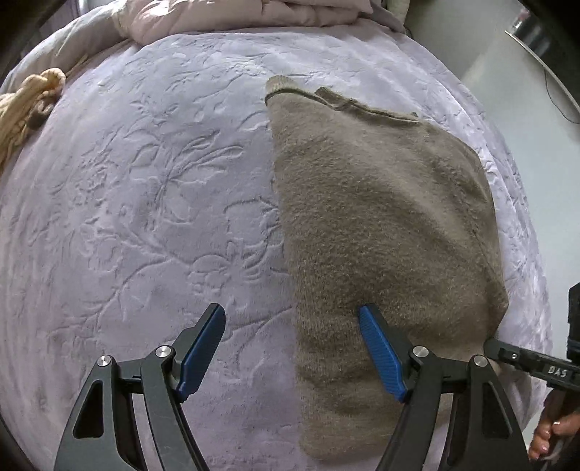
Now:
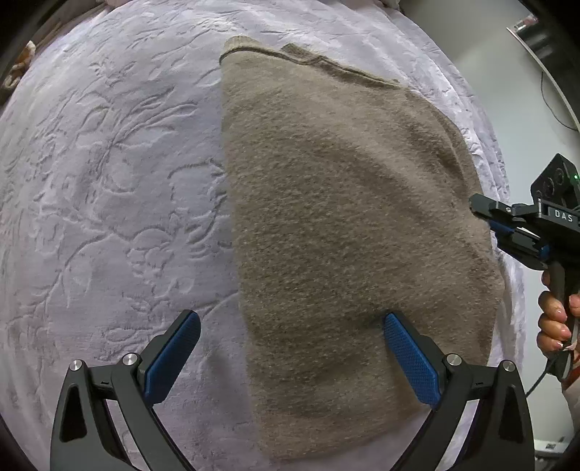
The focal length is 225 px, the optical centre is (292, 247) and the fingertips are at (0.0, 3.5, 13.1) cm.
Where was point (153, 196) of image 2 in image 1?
[210, 227]
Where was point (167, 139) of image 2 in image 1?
[219, 177]
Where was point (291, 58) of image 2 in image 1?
[327, 103]
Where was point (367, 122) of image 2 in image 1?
[396, 163]
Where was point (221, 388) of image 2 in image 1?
[269, 393]
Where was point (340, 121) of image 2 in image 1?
[376, 164]
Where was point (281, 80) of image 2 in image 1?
[324, 126]
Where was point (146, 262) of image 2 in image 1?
[206, 283]
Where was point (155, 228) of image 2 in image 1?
[213, 254]
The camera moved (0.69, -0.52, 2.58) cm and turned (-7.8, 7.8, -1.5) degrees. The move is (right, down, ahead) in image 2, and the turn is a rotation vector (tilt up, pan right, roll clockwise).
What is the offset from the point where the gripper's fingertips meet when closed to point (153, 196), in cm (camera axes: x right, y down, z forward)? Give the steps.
Match in image 1: (210, 227)
Lens distortion: too large to triangulate
Depth by eye ≈ 11.8 cm
Right of the camera ≈ -8.6 cm
Down from the camera ≈ -3.1 cm
From the fingertips = (right, down, depth) − fingertips = (-8.6, -3.1, 11.8) − (0.0, 3.5, 13.1) = (-8.6, -6.6, -1.3) cm
Between the fingers? no
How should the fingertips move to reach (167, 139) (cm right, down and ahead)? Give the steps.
Match in image 1: (219, 177)
Lens distortion: too large to triangulate
Depth by eye ≈ 12.3 cm
Right of the camera ≈ -8.5 cm
Down from the camera ≈ -7.3 cm
From the fingertips = (right, down, depth) − fingertips = (-8.5, -7.3, 12.3) − (0.0, 3.5, 13.1) = (-8.5, -10.8, -0.8) cm
Between the fingers? no
